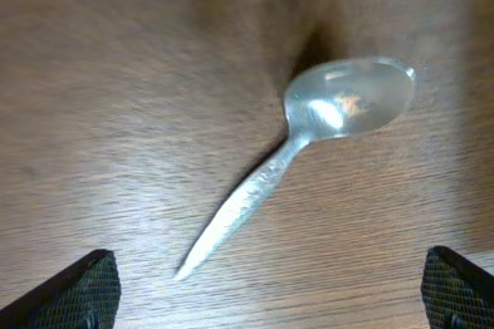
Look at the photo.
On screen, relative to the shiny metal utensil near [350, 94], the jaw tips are lower.
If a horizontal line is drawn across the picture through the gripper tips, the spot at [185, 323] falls below it.
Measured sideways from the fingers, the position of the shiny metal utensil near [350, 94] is 2.1 cm to the right.
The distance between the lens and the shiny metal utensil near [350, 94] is 10.7 cm.
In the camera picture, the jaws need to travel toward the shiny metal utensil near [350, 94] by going up.
